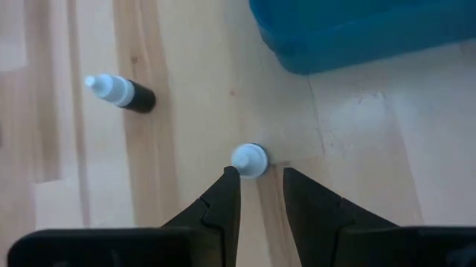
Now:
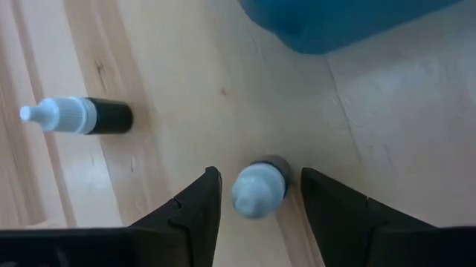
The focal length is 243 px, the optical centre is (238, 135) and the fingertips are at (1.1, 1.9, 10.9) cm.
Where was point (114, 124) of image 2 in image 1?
[142, 103]
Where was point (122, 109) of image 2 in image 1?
[150, 93]
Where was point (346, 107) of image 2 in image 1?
[319, 116]
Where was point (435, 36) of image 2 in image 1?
[385, 77]
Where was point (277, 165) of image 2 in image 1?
[263, 151]
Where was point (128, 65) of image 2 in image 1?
[158, 61]
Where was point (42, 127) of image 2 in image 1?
[96, 94]
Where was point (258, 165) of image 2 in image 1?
[252, 142]
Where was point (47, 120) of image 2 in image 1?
[102, 89]
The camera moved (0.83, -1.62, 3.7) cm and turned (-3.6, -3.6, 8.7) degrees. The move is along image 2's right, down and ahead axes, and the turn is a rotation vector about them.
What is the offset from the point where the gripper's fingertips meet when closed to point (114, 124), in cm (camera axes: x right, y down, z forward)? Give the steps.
Match in image 1: (142, 103)
Lens distortion: small
Corrected for the turn = (142, 103) rotated by (3.6, 3.6, -8.7) degrees = (154, 102)
Parallax in x = 154 − 114 = 40 px
Pixels from centre = 154 − 238 = -84 px
Depth = (focal length × move right − pixels from centre × move ahead) ÷ parallax = (243 × 0.83 − (-84) × 3.7) ÷ 40 = (201.69 − (-310.8)) ÷ 40 = 512.49 ÷ 40 = 12.8 cm
Right of the camera = (x − centre x) × depth ÷ focal length = (114 − 238) × 12.8 ÷ 243 = -6.5 cm
Down from the camera = (y − centre y) × depth ÷ focal length = (124 − 135) × 12.8 ÷ 243 = -0.6 cm
From the fingertips = (right, down, depth) − fingertips = (-6.5, -0.6, 12.8) − (1.1, 1.9, 10.9) = (-7.6, -2.5, 1.9) cm
If I closed now, would that point be between the fingertips? no
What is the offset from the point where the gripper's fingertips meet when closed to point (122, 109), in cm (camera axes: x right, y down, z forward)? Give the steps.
Match in image 1: (150, 93)
Lens distortion: small
Corrected for the turn = (150, 93) rotated by (3.6, 3.6, -8.7) degrees = (160, 91)
Parallax in x = 160 − 122 = 38 px
Pixels from centre = 160 − 238 = -78 px
Depth = (focal length × move right − pixels from centre × move ahead) ÷ parallax = (243 × 0.83 − (-78) × 3.7) ÷ 38 = (201.69 − (-288.6)) ÷ 38 = 490.29 ÷ 38 = 12.9 cm
Right of the camera = (x − centre x) × depth ÷ focal length = (122 − 238) × 12.9 ÷ 243 = -6.2 cm
Down from the camera = (y − centre y) × depth ÷ focal length = (109 − 135) × 12.9 ÷ 243 = -1.4 cm
From the fingertips = (right, down, depth) − fingertips = (-6.2, -1.4, 12.9) − (1.1, 1.9, 10.9) = (-7.3, -3.3, 2.0) cm
If I closed now, would that point be between the fingertips? no
